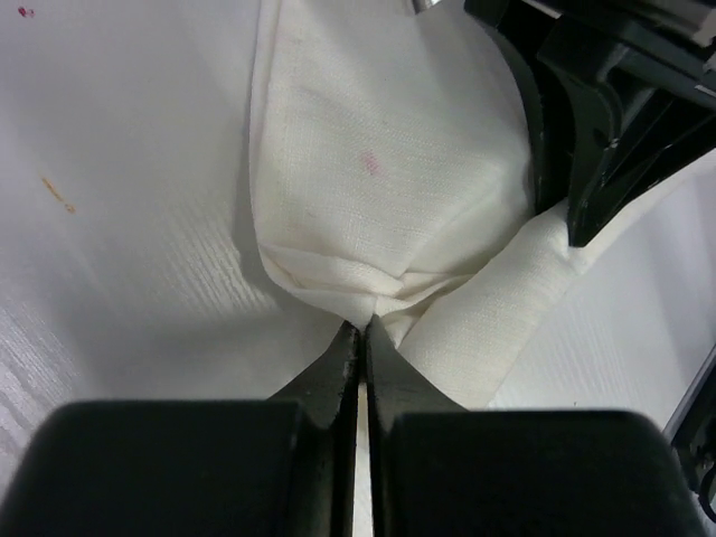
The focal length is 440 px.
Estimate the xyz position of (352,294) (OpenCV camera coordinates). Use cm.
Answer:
(-0.4, 0.9, 15.4)

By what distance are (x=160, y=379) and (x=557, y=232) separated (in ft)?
0.587

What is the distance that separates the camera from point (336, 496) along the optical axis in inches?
2.39

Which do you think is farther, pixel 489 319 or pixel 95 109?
pixel 489 319

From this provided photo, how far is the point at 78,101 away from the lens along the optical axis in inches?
4.59

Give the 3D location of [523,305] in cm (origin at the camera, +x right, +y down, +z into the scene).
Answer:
(6.7, 1.5, 18.4)

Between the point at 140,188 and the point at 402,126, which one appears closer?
the point at 140,188

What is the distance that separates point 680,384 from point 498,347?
0.252 m

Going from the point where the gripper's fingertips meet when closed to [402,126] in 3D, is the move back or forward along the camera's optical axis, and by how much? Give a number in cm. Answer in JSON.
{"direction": "forward", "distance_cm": 2.4}

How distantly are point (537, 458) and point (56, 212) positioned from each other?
0.128 m

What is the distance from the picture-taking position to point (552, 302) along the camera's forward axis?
0.197 metres

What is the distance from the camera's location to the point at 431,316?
0.567 feet

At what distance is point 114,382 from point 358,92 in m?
0.126

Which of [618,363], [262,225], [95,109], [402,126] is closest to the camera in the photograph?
[95,109]

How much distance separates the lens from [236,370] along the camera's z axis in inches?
5.57

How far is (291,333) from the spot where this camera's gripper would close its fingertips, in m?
0.024

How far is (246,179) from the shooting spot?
14.2 cm

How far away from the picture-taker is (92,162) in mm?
118

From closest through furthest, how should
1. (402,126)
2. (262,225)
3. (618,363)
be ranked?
(262,225) → (402,126) → (618,363)

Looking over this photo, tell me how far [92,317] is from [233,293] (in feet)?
0.129

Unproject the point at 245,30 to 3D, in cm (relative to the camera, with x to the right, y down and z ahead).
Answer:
(-3.9, -7.8, 14.1)

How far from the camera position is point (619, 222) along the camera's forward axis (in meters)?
0.223

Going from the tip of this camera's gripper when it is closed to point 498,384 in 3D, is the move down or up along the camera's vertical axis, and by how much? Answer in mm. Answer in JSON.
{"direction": "down", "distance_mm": 27}

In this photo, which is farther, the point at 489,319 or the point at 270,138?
the point at 489,319

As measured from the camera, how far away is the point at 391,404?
0.253ft

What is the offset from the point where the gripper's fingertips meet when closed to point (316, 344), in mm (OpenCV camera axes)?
(-16, 8, 8)
